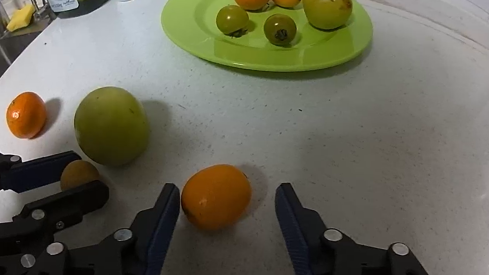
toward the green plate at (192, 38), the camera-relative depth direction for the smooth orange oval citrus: farther
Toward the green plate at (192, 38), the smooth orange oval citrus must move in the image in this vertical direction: up.
